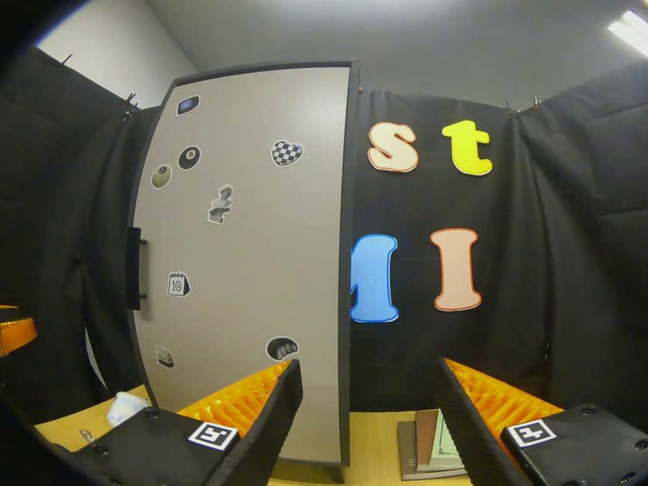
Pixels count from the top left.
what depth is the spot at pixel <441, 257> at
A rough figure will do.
0.92m
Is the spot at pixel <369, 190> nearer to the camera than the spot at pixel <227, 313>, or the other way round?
the spot at pixel <227, 313>
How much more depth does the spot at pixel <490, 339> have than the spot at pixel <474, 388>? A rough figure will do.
0.71m
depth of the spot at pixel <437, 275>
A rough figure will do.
0.92m
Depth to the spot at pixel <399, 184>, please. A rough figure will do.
0.98m
